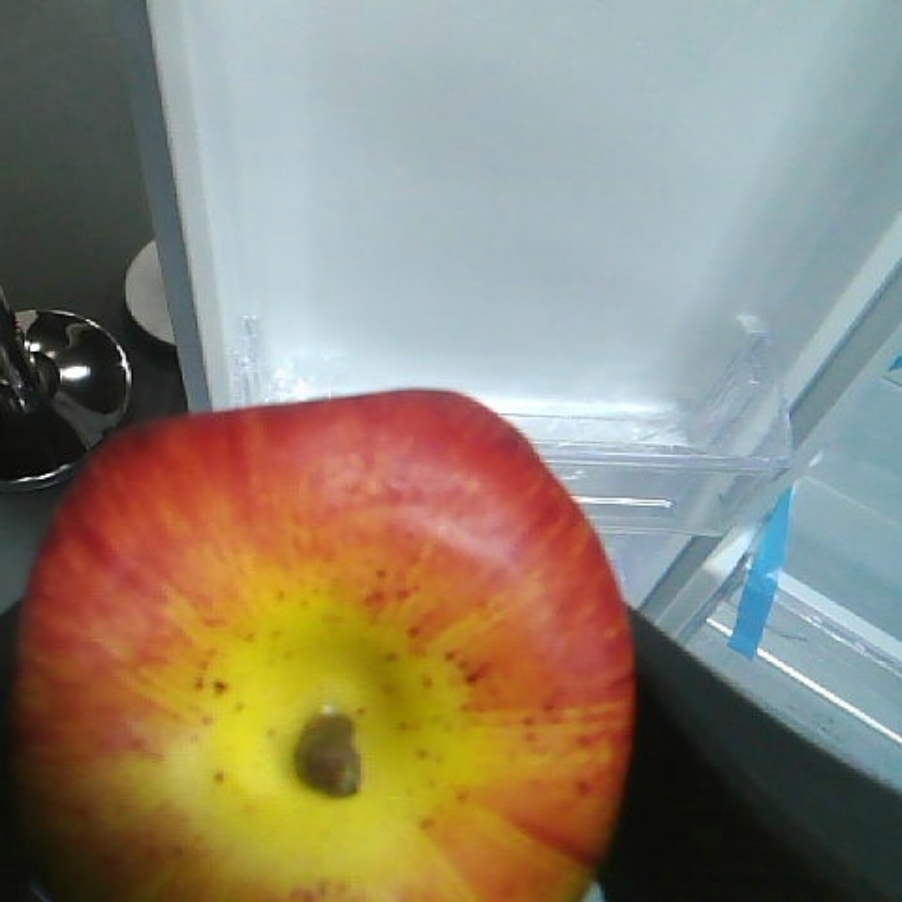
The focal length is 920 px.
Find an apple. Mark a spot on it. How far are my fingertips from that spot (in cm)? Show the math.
Where the fingertips would meet: pixel (329, 648), depth ≈ 12.0 cm
Apple: pixel (324, 637), depth ≈ 8.8 cm
Ahead = object depth - fingertip depth = 8.8 - 12.0 = -3.2 cm
Right of the fingertips ≈ -0.1 cm
Down from the fingertips ≈ -0.9 cm
Distance = sqrt(ahead^2 + right^2 + down^2) = sqrt((-3.2)^2 + (-0.1)^2 + (-0.9)^2) = 3.3 cm
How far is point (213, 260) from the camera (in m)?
0.410
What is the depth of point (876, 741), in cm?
90.1
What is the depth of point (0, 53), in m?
1.925
